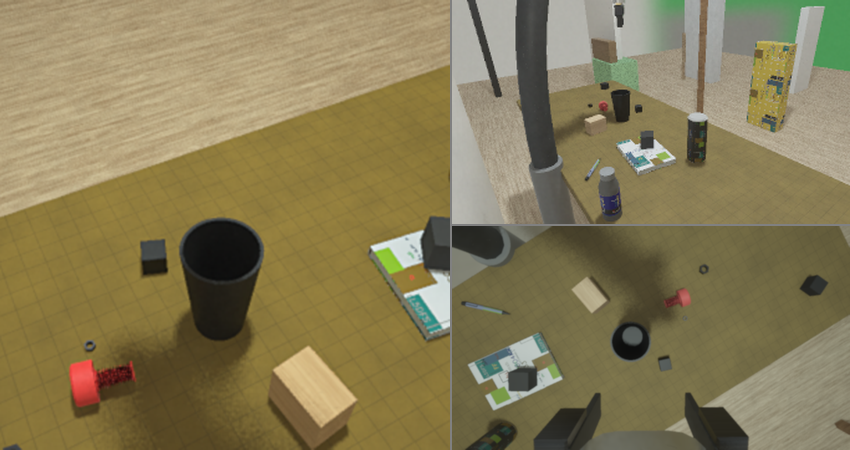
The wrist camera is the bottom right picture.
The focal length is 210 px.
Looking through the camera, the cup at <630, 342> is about 49.9 cm away.
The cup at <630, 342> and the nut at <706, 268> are 24.1 cm apart.
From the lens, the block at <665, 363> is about 48.6 cm away.
